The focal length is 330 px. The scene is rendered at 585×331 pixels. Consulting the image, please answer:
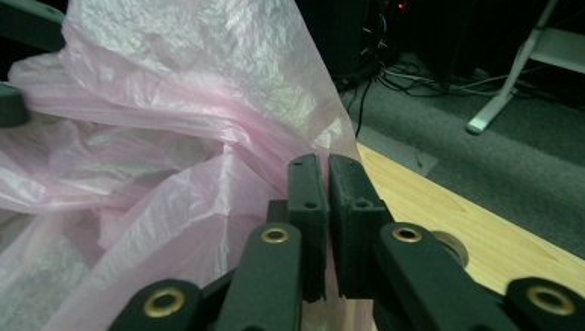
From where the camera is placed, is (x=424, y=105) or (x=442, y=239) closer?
(x=442, y=239)

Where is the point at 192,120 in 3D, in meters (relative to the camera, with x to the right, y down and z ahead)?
(-0.045, -0.021, 0.149)

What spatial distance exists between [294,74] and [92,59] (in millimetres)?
98

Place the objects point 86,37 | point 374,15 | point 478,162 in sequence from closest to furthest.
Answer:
point 86,37 < point 478,162 < point 374,15

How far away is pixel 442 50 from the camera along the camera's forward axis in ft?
5.136

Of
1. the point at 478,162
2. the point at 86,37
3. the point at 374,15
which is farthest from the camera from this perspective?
the point at 374,15

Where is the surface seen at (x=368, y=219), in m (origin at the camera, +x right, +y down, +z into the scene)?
(0.017, 0.012, 0.075)

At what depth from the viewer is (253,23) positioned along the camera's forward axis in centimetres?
15.3

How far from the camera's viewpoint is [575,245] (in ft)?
3.586

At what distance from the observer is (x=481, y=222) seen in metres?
0.361

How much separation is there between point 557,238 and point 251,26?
1.373 metres

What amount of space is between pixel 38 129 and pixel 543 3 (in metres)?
1.859

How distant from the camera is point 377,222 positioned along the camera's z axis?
7.5cm

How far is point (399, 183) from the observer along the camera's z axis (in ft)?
1.326

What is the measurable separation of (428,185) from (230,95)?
12.75 inches

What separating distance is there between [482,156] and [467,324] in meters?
1.570

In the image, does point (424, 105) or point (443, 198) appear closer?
point (443, 198)

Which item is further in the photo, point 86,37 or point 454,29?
point 454,29

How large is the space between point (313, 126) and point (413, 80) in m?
1.869

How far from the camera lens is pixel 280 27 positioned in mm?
153

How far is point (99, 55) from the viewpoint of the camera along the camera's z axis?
0.157 meters

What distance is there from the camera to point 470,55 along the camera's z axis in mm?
1585

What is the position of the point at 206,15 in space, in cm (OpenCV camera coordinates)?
(-4.1, -7.2, 15.6)
